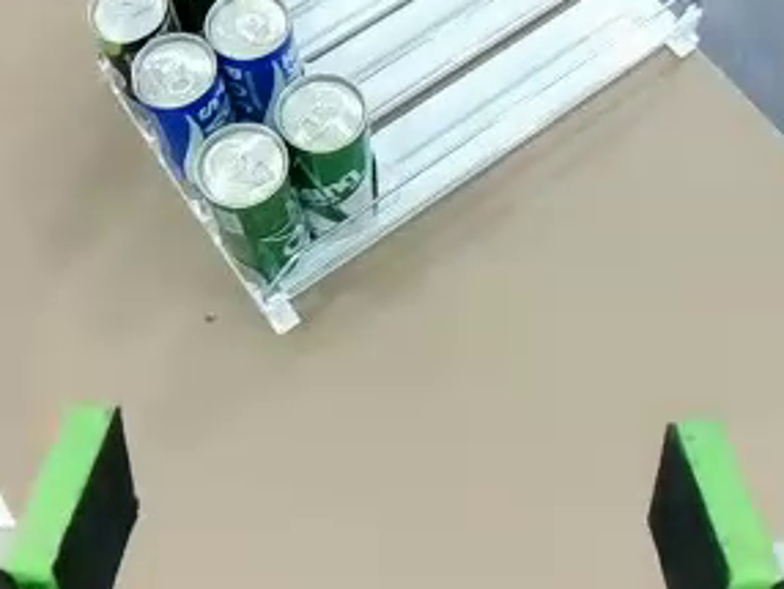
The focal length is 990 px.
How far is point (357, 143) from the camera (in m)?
0.56
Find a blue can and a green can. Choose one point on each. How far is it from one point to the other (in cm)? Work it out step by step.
Blue can: at (174, 80), depth ≈ 56.3 cm
Green can: at (319, 110), depth ≈ 55.3 cm
Offset across the image ≈ 8.7 cm
Depth offset = 56.3 - 55.3 = 1.0 cm
Distance = sqrt(offset across the image^2 + depth offset^2) = sqrt(8.7^2 + 1.0^2) = 8.8 cm
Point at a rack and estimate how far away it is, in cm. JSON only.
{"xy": [478, 15], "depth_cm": 73.7}
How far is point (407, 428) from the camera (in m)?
0.61
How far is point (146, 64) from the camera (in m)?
0.57
